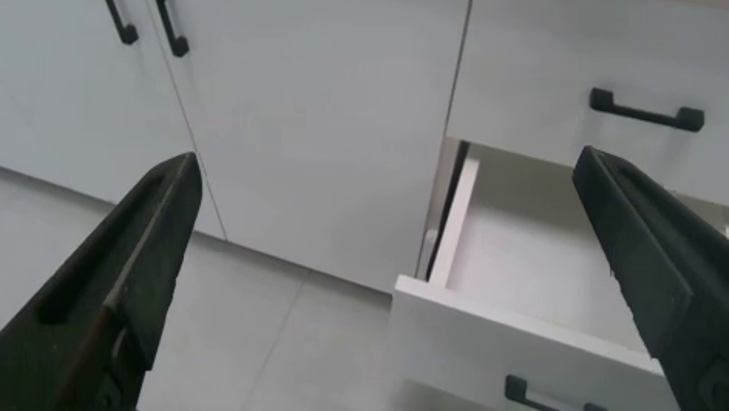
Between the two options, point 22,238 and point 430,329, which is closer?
point 430,329

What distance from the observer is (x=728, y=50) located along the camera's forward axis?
44.5 cm

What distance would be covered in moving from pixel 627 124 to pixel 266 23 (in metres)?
0.412

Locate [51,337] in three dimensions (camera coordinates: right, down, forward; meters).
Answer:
(-0.046, 0.019, 0.074)

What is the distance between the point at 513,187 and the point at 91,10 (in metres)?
0.654

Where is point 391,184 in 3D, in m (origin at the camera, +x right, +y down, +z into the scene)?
(0.037, -0.031, 0.736)

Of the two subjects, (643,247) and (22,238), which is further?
(22,238)

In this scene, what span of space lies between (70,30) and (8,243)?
0.682 meters

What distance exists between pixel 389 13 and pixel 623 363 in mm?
405

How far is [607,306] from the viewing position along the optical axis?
2.262 ft

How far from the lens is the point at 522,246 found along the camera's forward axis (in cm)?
74.4

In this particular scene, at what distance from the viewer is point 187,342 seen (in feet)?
3.367

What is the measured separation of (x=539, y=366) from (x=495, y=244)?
0.808 feet

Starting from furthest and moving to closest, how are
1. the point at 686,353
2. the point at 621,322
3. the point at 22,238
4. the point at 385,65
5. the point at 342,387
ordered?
the point at 22,238 > the point at 342,387 > the point at 621,322 > the point at 385,65 > the point at 686,353

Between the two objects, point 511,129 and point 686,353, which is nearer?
point 686,353

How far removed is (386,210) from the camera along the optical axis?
0.784 metres

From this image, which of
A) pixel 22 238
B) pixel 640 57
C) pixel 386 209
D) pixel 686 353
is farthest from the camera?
pixel 22 238

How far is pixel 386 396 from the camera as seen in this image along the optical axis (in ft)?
3.197

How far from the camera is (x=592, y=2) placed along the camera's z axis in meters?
0.450

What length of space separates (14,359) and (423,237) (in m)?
0.751

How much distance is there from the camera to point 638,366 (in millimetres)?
465

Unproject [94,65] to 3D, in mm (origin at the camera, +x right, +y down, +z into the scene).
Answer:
(-405, -210, 746)

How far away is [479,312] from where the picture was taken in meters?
0.487
